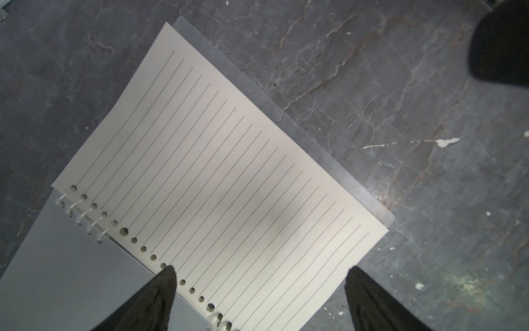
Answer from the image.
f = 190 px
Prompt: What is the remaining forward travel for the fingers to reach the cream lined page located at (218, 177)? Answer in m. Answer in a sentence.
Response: The axial distance from the jaws to the cream lined page located at (218, 177) is 0.061 m.

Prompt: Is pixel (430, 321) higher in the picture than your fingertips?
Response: No.

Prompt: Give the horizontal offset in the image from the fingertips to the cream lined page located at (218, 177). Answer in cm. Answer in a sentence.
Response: Relative to the jaws, the side-to-side position of the cream lined page located at (218, 177) is 3.4 cm left.

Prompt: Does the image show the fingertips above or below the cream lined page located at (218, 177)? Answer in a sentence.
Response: The fingertips appear below the cream lined page located at (218, 177) in the image.

